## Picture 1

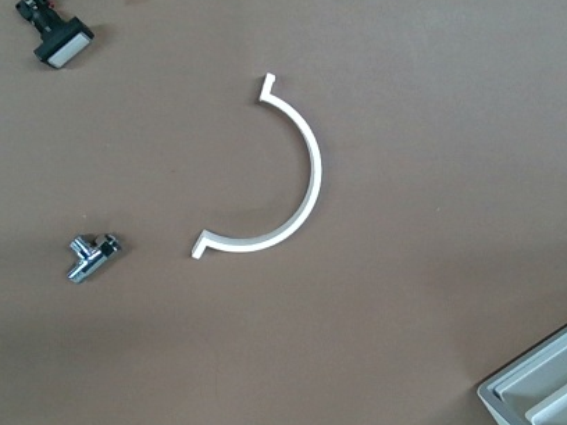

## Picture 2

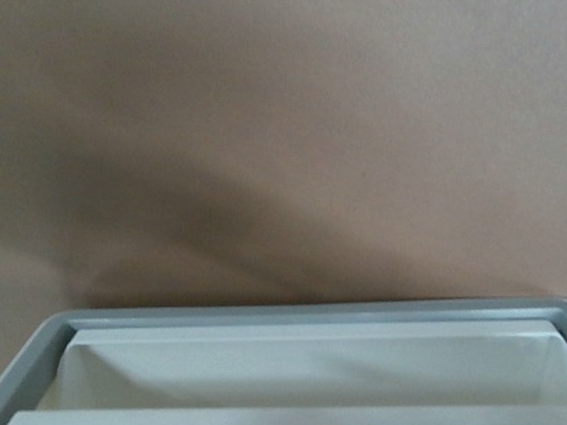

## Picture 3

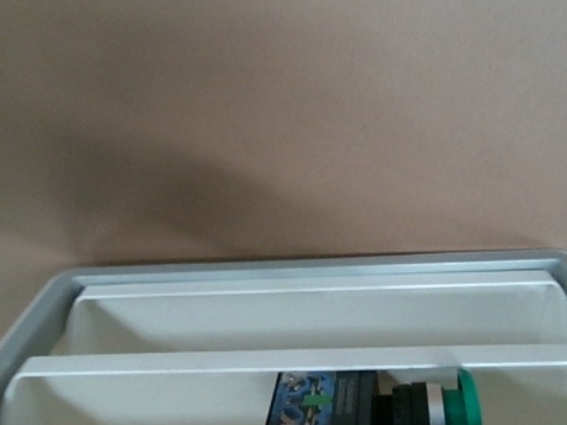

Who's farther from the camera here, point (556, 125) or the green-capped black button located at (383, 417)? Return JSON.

{"estimate": "point (556, 125)"}

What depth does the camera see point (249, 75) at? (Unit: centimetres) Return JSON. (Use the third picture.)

{"estimate_cm": 25.6}

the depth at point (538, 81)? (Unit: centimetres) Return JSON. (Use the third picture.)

{"estimate_cm": 24.9}

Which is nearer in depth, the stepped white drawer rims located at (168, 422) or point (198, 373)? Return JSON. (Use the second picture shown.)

{"estimate": "stepped white drawer rims located at (168, 422)"}

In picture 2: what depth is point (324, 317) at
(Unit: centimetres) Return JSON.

{"estimate_cm": 27.2}

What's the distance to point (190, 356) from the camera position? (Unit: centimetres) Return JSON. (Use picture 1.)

{"estimate_cm": 57.2}

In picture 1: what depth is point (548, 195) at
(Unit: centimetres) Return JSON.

{"estimate_cm": 59.0}

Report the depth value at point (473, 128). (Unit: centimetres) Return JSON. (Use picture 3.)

{"estimate_cm": 26.0}

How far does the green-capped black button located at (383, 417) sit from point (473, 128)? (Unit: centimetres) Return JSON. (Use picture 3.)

{"estimate_cm": 14.2}

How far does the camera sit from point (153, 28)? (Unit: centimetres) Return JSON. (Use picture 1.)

{"estimate_cm": 51.5}

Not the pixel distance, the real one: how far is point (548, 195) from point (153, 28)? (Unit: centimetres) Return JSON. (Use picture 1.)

{"estimate_cm": 44.4}

